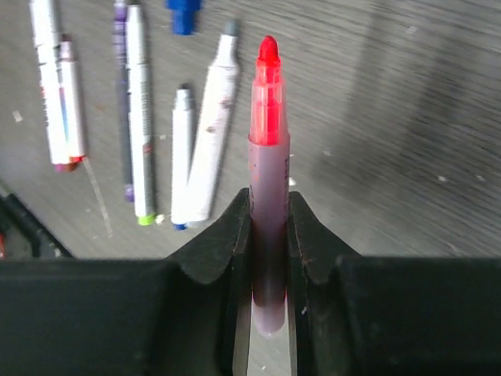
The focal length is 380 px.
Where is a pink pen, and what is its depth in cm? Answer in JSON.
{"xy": [268, 137], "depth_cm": 9.9}
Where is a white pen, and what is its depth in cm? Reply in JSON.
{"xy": [183, 108], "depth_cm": 18.8}
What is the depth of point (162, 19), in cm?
18.8
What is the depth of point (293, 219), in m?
0.11
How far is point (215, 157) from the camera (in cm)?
18.6
